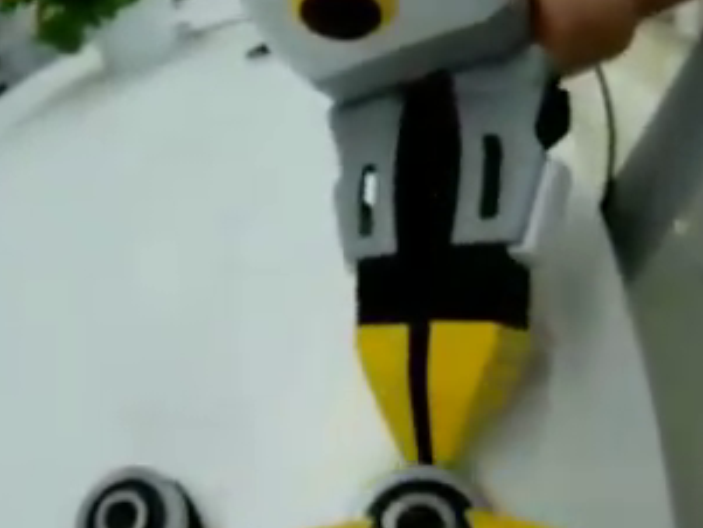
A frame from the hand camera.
I want the depth gap: how far behind the spot at (353,307) is the spot at (157,234), in centimetres? 7.4
The spot at (293,367) and the spot at (59,204): which one is nearer to the camera? spot at (293,367)
how far behind the spot at (342,351), depth-wise, is the spot at (281,150), in centimetres? 15.3
What is the distance between the camera and the spot at (545,211), in centimetres? 12.8
